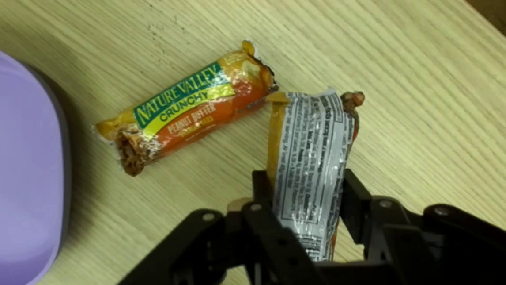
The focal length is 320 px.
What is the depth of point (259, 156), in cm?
24.3
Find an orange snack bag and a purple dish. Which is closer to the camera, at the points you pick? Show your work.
Orange snack bag: pixel (220, 94), depth ≈ 20.9 cm
Purple dish: pixel (14, 159), depth ≈ 25.0 cm
Depths: 20.9 < 25.0
Closer: orange snack bag
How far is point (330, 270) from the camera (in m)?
0.092
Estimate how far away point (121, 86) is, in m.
0.237
